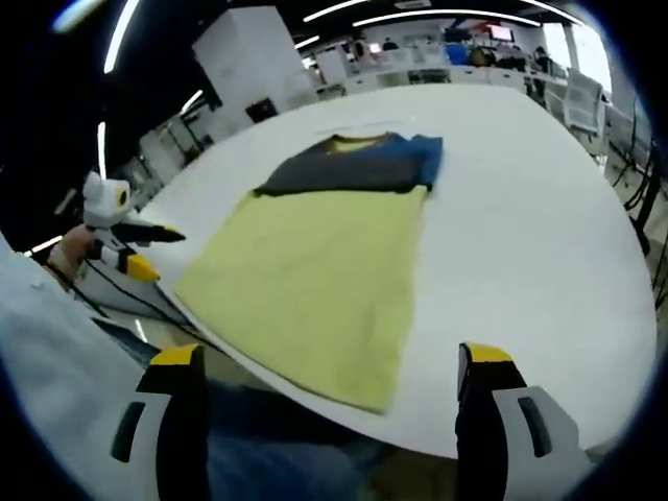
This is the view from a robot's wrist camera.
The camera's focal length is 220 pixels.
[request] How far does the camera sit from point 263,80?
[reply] approximately 219.9 centimeters
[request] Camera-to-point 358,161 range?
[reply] approximately 35.9 centimeters
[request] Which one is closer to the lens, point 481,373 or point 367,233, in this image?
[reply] point 481,373
